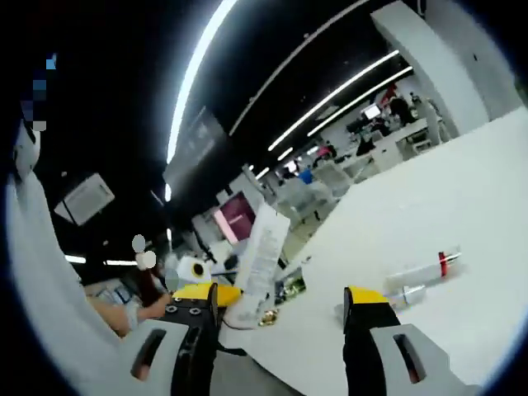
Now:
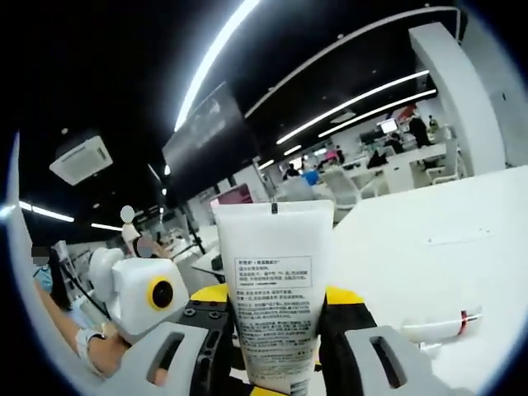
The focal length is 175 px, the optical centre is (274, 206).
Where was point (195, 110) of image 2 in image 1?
[184, 136]
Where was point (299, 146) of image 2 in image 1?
[291, 149]
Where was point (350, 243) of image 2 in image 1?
[341, 224]
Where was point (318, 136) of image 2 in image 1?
[307, 135]
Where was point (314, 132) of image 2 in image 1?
[302, 132]
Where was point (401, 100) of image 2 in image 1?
[380, 83]
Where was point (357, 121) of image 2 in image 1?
[342, 113]
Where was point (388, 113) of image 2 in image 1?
[370, 99]
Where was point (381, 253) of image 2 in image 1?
[368, 226]
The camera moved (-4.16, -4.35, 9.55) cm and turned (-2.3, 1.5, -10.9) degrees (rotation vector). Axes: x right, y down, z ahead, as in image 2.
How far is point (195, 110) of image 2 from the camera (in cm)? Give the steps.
Same point in image 1: (184, 136)
Lens distortion: too large to triangulate
Estimated depth ~ 60.9 cm
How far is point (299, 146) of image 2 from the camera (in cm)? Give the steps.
Same point in image 1: (291, 149)
Lens distortion: small
With the camera's turn undone = (291, 149) rotated by (2.3, -1.5, 10.9) degrees = (298, 145)
Parallax in x = 298 - 299 = -1 px, too small to triangulate
Estimated depth ~ 520.8 cm
